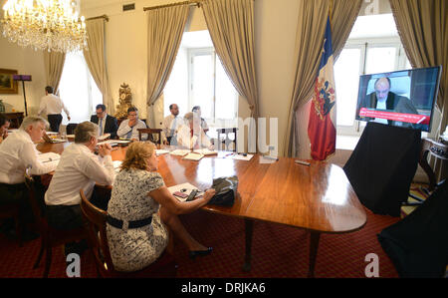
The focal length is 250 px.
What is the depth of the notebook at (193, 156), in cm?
283.6
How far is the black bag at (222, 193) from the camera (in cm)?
164.4
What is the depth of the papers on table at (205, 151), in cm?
301.8
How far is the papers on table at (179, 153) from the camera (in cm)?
302.9
